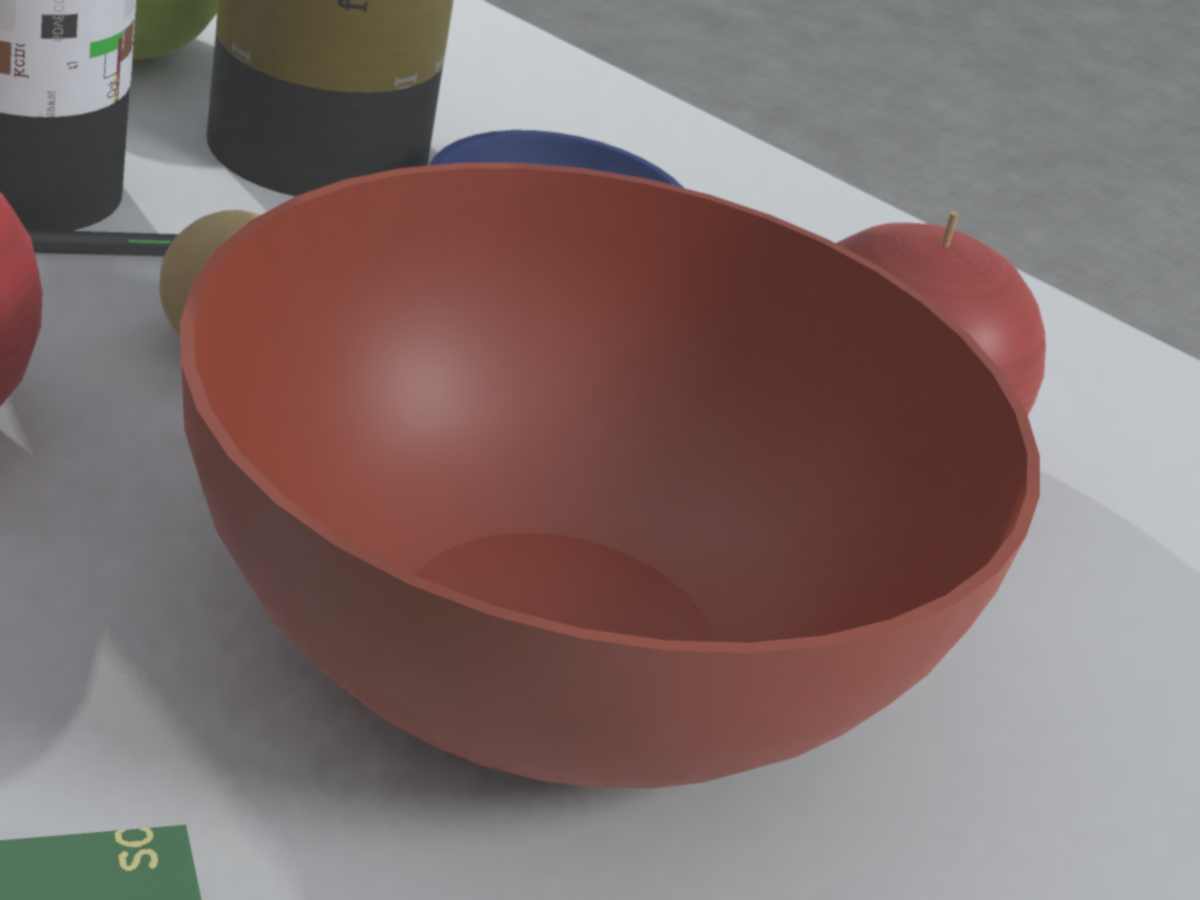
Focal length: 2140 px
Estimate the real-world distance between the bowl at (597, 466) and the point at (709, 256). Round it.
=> 6 cm.
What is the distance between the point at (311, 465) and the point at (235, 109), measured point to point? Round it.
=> 20 cm.
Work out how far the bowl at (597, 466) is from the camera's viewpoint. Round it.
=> 58 cm.
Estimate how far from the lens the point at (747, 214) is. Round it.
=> 57 cm.
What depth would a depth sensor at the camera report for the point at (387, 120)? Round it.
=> 70 cm.
